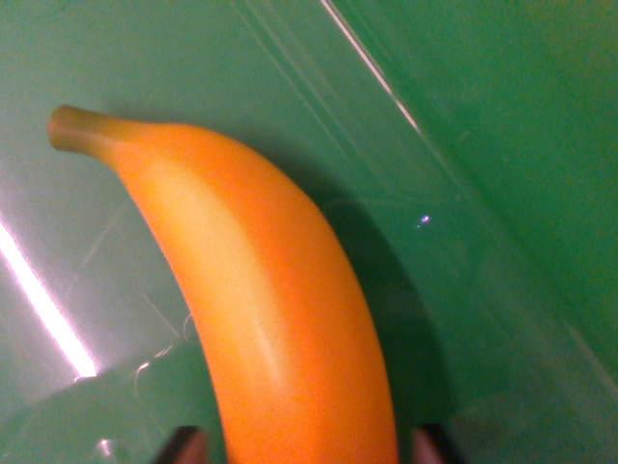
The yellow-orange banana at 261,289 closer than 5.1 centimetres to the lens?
no

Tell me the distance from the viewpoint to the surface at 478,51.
I'd estimate 14.5 centimetres.

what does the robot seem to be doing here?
looks like reaching to grasp a banana

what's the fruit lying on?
a shiny green surface

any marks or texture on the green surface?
It's glossy, with light reflections and some thin scratch-like lines.

